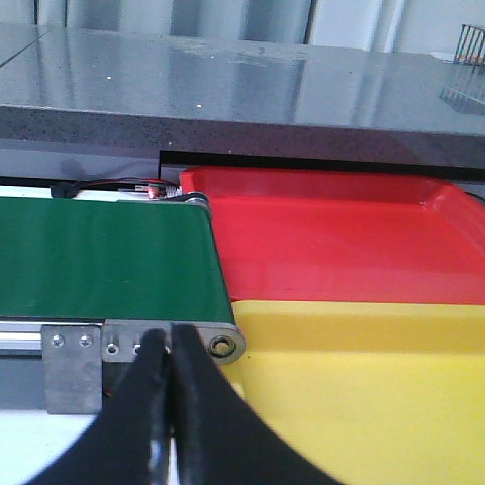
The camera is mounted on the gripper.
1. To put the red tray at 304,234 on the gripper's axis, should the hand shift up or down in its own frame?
down
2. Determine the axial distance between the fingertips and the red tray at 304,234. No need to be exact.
about 40 centimeters
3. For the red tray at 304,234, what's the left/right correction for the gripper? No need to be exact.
right: 15 centimeters
